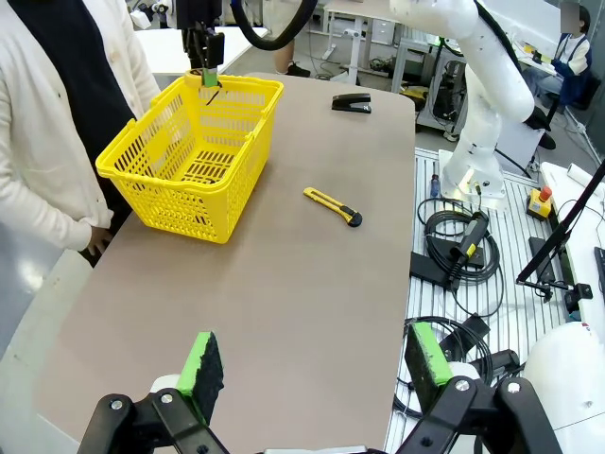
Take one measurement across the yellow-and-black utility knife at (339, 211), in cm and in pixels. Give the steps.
Real size ~ 14.3 cm
Opposite edges: (303, 191), (360, 223)
Size in the image = sqrt((360 - 303)**2 + (223 - 191)**2) = 65 px
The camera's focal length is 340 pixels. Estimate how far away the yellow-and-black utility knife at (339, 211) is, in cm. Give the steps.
Distance = focal length * real size / size in the image = 340 * 14.3 / 65 = 74.8 cm
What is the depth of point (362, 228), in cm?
68.9
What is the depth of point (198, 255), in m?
0.631
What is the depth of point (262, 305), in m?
0.572
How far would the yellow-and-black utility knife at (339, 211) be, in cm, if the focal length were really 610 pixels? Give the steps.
Distance = focal length * real size / size in the image = 610 * 14.3 / 65 = 134.2 cm
